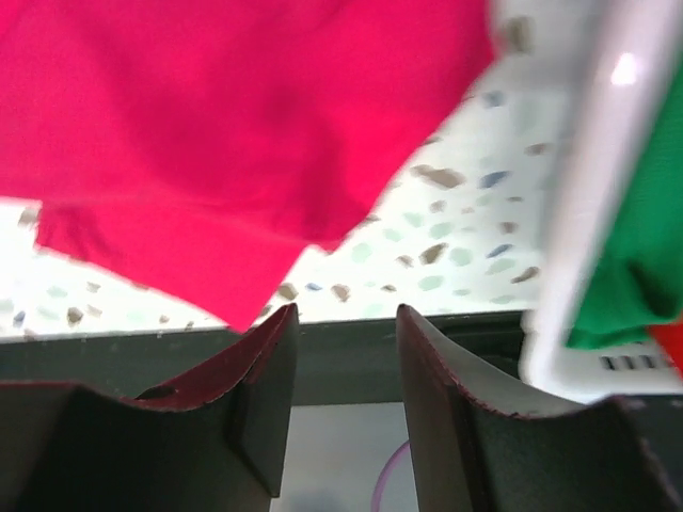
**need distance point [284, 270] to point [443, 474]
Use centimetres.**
23.3

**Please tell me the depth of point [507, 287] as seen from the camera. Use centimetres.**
31.1

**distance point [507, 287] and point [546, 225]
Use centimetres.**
5.7

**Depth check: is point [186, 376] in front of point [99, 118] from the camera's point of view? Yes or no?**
Yes.

